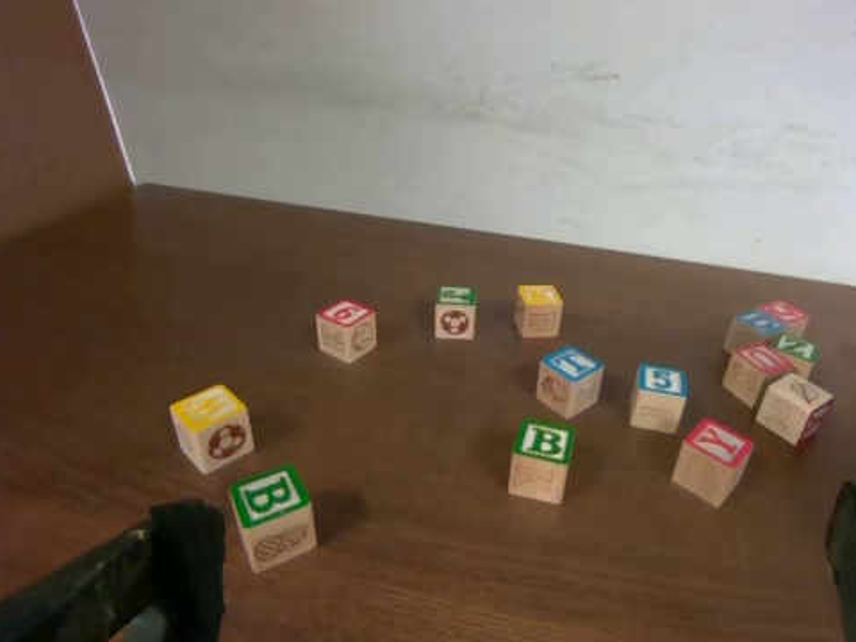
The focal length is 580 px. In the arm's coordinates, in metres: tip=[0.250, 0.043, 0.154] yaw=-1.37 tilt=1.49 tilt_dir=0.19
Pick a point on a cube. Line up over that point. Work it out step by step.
Cube: pixel (209, 416)
Going straight down, the gripper lands: below the picture
Offset right in the picture ≈ -0.150 m
Offset up in the picture ≈ 0.177 m
Picture right, in the arm's axes = (cos(yaw), sin(yaw)) = (cos(-1.37), sin(-1.37)) = (0.199, -0.980)
Picture up, in the arm's axes = (-sin(yaw), cos(yaw)) = (0.980, 0.199)
Move = offset right × picture right + offset up × picture up = -0.150 × (0.199, -0.980) + 0.177 × (0.980, 0.199) = (0.144, 0.182) m
Goal = tip + move = (0.250, 0.043) + (0.144, 0.182) = (0.394, 0.225) m
Distance to move = √(0.144² + 0.182²) = 0.232 m
Lined up to begin with (within 0.02 m)? 0.232 ≥ 0.02, so no
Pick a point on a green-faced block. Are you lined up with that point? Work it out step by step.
Green-faced block: pixel (546, 439)
Going straight down, the gripper lands: below the picture
Offset right in the picture ≈ 0.033 m
Offset up in the picture ≈ 0.176 m
Picture right, in the arm's axes = (cos(yaw), sin(yaw)) = (cos(-1.37), sin(-1.37)) = (0.199, -0.980)
Picture up, in the arm's axes = (-sin(yaw), cos(yaw)) = (0.980, 0.199)
Move = offset right × picture right + offset up × picture up = 0.033 × (0.199, -0.980) + 0.176 × (0.980, 0.199) = (0.179, 0.003) m
Goal = tip + move = (0.250, 0.043) + (0.179, 0.003) = (0.429, 0.046) m
Distance to move = √(0.179² + 0.003²) = 0.179 m
Lined up (within 0.02 m)? 0.179 ≥ 0.02, so no
